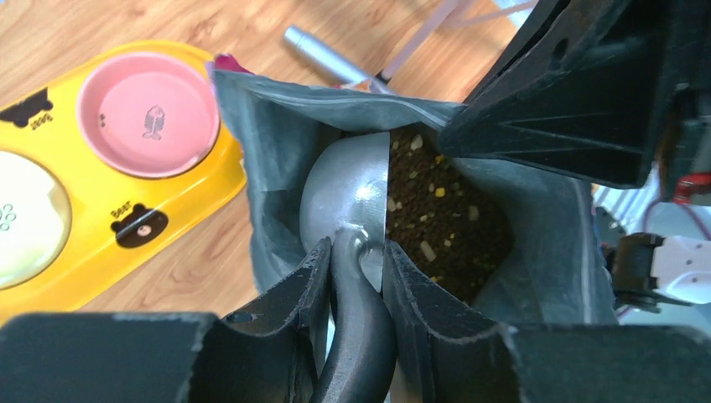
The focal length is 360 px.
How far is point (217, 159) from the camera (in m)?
0.387
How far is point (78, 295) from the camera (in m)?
0.369
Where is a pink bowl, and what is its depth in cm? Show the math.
Location: (147, 105)
Edge pixels: (143, 53), (152, 177)
Span in pixels = sqrt((152 - 143)^2 + (177 - 53)^2) = 124 px
Physical span ≈ 12.9 cm
Depth = focal length * physical span / span in pixels = 360 * 12.9 / 124 = 37.5 cm
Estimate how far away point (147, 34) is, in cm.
42.0
